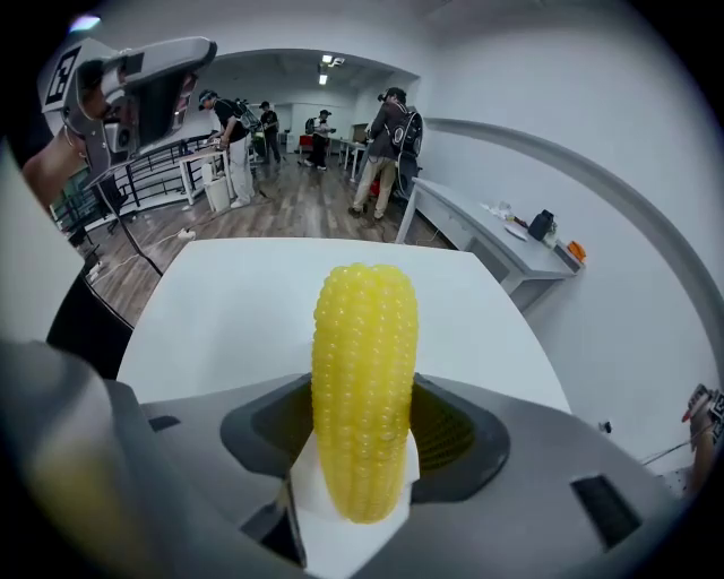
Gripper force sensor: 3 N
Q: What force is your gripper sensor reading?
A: My gripper force sensor reads 3 N.
Q: distance between the spot at 369,165 and the cob at 363,383? (Unit: feet) Number only.
A: 6.9
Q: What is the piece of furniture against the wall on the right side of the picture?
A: It is a long, pale table with a few small items on it.
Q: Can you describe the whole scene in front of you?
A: A gripper holds a yellow corn cob over a white tabletop in a room with pale walls and a wood-look floor. Several people stand near tables in the background, some of them wearing caps and backpacks. Another handheld gripper device is raised at the upper left.
Q: dist the spot at 249,192 to the spot at 342,206? (Unit: feet) Number only.
A: 4.5
Q: How far into the scene is the spot at 473,245, counting from the camera? (Unit: feet) Number only.
A: 5.4
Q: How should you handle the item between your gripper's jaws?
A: Hold it firmly enough that it doesn't slip, but gently enough not to crush its surface.
Q: What's the camera's distance to the spot at 369,165? (Unit: feet) Number only.
A: 5.4
